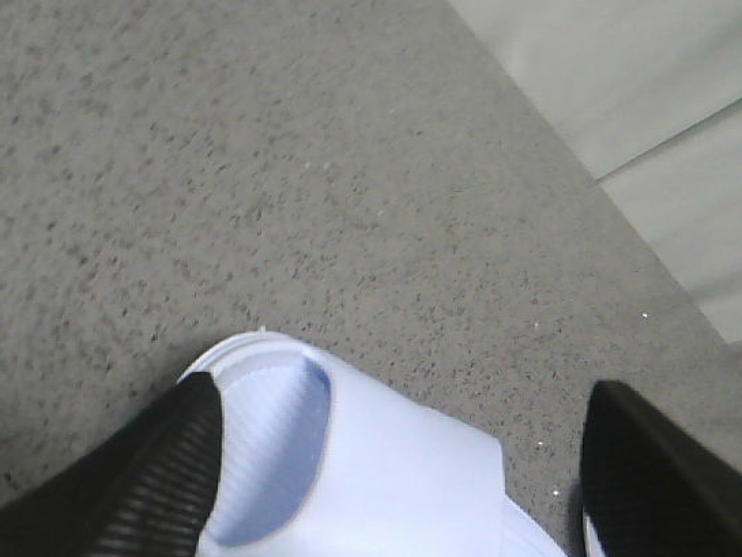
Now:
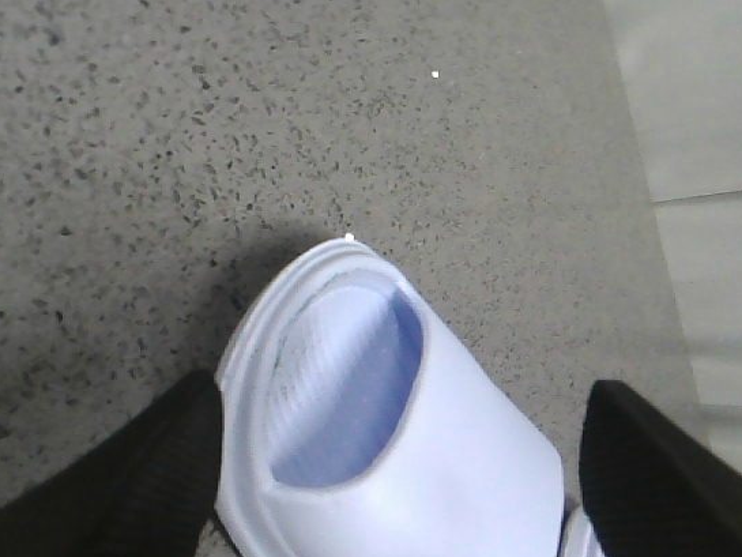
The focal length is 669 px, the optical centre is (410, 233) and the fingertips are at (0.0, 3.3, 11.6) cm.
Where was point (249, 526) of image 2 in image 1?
out of view
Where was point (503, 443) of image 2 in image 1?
[435, 451]
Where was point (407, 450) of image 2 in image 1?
[329, 488]
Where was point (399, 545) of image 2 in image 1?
out of view
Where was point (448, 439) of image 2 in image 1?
[372, 466]
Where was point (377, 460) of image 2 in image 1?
[302, 505]
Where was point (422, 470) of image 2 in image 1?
[350, 499]
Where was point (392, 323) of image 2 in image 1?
[318, 386]
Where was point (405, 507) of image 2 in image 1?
[340, 534]
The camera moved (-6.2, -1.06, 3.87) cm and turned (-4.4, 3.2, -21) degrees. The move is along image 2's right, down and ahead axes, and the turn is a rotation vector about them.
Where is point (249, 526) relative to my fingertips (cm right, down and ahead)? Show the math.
Same point in image 1: out of view, so can't triangulate
Estimated depth ≈ 17.0 cm
Right of the camera = (x - centre x) * depth / focal length = (249 - 410) * 17.0 / 669 = -4.1 cm
Down from the camera = (y - centre y) * depth / focal length = (526 - 233) * 17.0 / 669 = 7.4 cm
From the fingertips = (right, down, depth) - fingertips = (-4.1, 7.4, 17.0) - (0.0, 3.3, 11.6) = (-4.1, 4.1, 5.4) cm
Is that point where the fingertips would close? no
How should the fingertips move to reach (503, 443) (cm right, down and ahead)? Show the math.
Same point in image 1: (435, 451)
Lens distortion: small
Corrected for the turn = (435, 451) rotated by (4.4, -3.2, 21) degrees = (329, 385)
Parallax in x = 329 - 503 = -174 px
Pixels from centre = 329 - 410 = -81 px
Depth = (focal length * move right - pixels from centre * move ahead) / parallax = (669 * (-6.2) - (-81) * 3.87) / (-174) = (-4147.8 - (-313.47)) / (-174) = -3834.33 / (-174) = 22.0 cm
Right of the camera = (x - centre x) * depth / focal length = (503 - 410) * 22.0 / 669 = 3.1 cm
Down from the camera = (y - centre y) * depth / focal length = (443 - 233) * 22.0 / 669 = 6.9 cm
From the fingertips = (right, down, depth) - fingertips = (3.1, 6.9, 22.0) - (0.0, 3.3, 11.6) = (3.1, 3.6, 10.4) cm
Is that point where the fingertips would close? no
